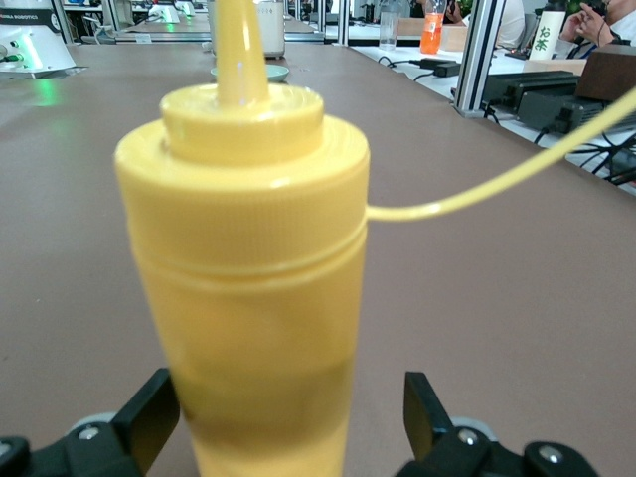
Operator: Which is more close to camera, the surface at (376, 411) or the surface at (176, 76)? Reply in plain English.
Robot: Comparing the surface at (376, 411) and the surface at (176, 76), the smaller distance from the camera belongs to the surface at (376, 411).
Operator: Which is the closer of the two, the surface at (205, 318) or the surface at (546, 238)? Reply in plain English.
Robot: From the camera's viewpoint, the closer of the surface at (205, 318) and the surface at (546, 238) is the surface at (205, 318).
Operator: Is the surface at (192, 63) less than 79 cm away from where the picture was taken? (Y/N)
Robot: N.
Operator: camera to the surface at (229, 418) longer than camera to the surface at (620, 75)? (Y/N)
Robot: N.
